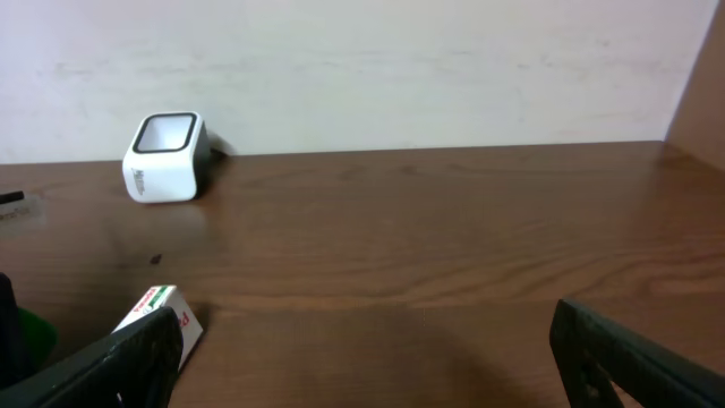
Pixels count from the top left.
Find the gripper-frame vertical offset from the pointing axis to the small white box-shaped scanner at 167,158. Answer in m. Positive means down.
0.069

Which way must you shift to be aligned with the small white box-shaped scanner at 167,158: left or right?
left

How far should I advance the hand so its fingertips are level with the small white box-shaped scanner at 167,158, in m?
0.368

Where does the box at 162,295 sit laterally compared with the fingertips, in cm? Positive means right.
-14.3

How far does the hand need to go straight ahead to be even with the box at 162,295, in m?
0.140

